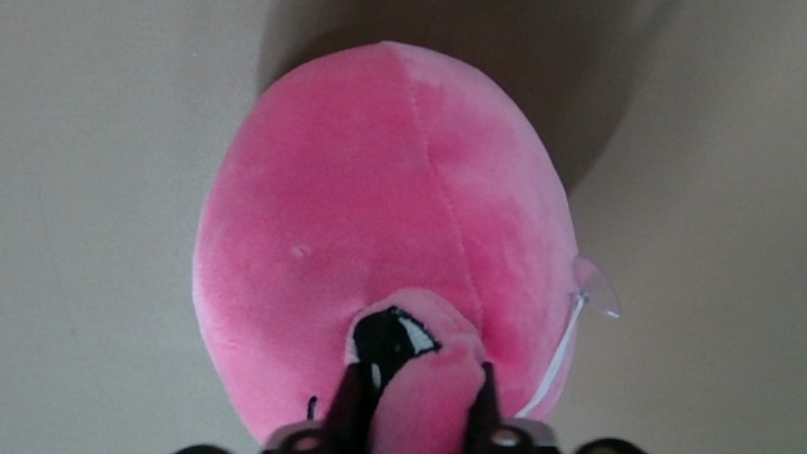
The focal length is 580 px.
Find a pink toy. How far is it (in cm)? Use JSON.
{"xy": [380, 226], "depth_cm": 17.0}
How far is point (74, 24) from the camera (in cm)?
22.1
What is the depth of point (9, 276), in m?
0.308
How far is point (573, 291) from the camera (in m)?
0.205
